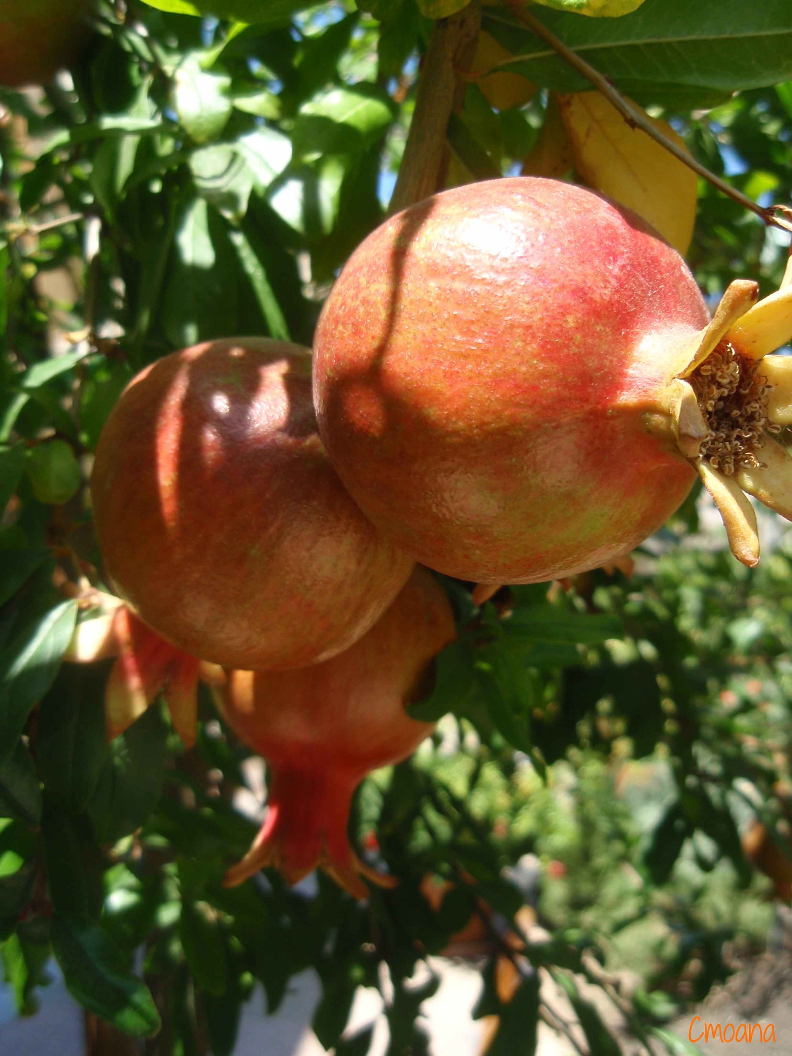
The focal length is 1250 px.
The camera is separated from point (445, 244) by 23.9 centimetres.
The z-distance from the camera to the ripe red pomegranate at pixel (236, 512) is 26.7 centimetres.
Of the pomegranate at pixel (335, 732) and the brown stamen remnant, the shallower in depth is the brown stamen remnant.
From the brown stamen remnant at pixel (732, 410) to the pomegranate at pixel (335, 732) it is 13.3 centimetres.
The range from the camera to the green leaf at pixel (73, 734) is 32.1 centimetres.
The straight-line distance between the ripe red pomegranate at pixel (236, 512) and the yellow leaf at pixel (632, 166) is 12.8 centimetres.
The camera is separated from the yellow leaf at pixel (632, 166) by 30.1 centimetres.
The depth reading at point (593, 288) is 22.9 centimetres.
